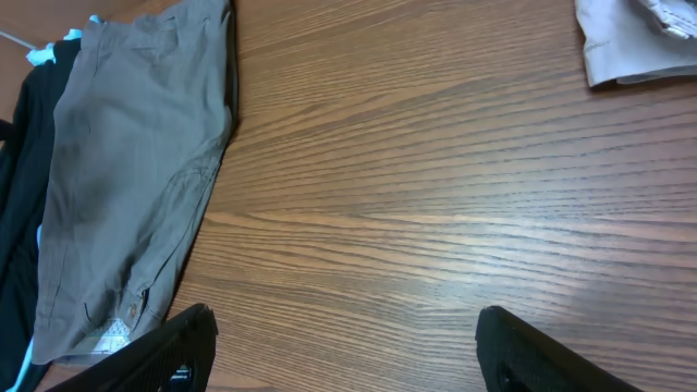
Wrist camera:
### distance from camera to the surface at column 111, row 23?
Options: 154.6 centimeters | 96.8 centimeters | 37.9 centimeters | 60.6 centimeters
60.6 centimeters

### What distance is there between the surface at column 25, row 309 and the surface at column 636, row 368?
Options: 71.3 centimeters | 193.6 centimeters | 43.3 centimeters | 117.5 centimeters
71.3 centimeters

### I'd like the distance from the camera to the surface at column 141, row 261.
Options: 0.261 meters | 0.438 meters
0.438 meters

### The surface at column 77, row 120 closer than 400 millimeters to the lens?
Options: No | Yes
No

